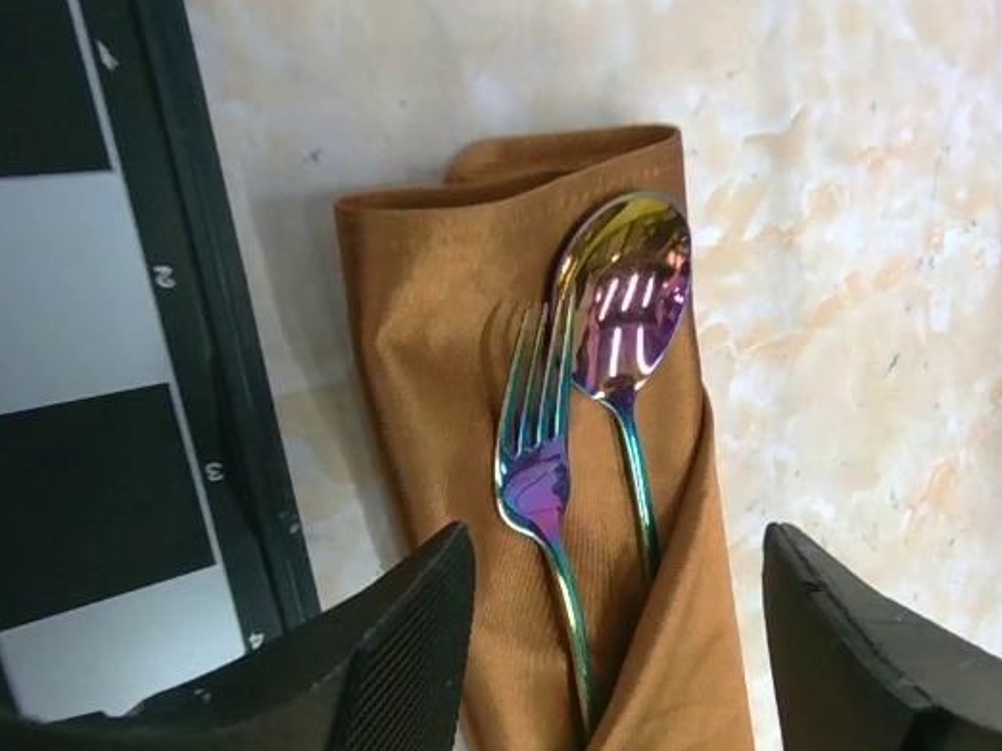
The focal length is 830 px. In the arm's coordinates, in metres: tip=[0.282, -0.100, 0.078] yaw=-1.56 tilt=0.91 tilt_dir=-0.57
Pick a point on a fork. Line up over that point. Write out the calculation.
Fork: pixel (530, 456)
Where the gripper would land: (484, 490)
Offset right in the picture ≈ 0.013 m
Offset up in the picture ≈ 0.007 m
Picture right, in the arm's axes = (cos(yaw), sin(yaw)) = (cos(-1.56), sin(-1.56)) = (0.011, -1.000)
Picture up, in the arm's axes = (-sin(yaw), cos(yaw)) = (1.000, 0.011)
Move = offset right * picture right + offset up * picture up = 0.013 * (0.011, -1.000) + 0.007 * (1.000, 0.011) = (0.007, -0.013) m
Target = tip + move = (0.282, -0.100) + (0.007, -0.013) = (0.289, -0.113) m
Distance to move = sqrt(0.007^2 + (-0.013)^2) = 0.015 m
Lined up before moving (within 0.02 m)? 0.015 < 0.02, so yes
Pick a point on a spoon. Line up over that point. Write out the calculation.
Spoon: pixel (626, 256)
Where the gripper would land: (484, 490)
Offset right in the picture ≈ 0.032 m
Offset up in the picture ≈ 0.054 m
Picture right, in the arm's axes = (cos(yaw), sin(yaw)) = (cos(-1.56), sin(-1.56)) = (0.011, -1.000)
Picture up, in the arm's axes = (-sin(yaw), cos(yaw)) = (1.000, 0.011)
Move = offset right * picture right + offset up * picture up = 0.032 * (0.011, -1.000) + 0.054 * (1.000, 0.011) = (0.054, -0.031) m
Target = tip + move = (0.282, -0.100) + (0.054, -0.031) = (0.336, -0.131) m
Distance to move = sqrt(0.054^2 + (-0.031)^2) = 0.062 m
Lined up before moving (within 0.02 m)? 0.062 >= 0.02, so no
